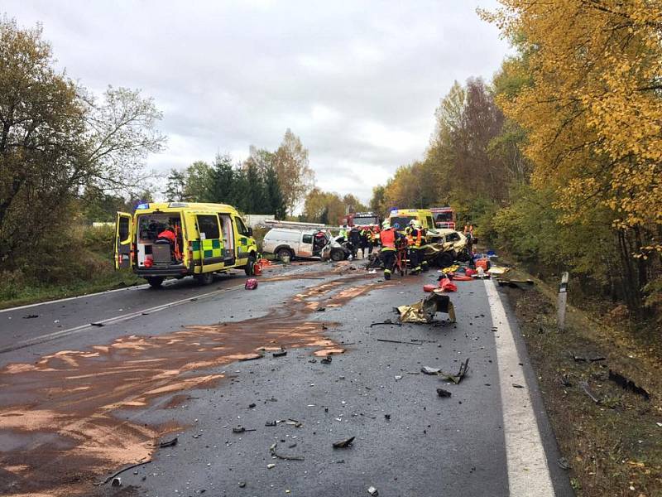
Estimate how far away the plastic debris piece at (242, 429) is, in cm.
354.1
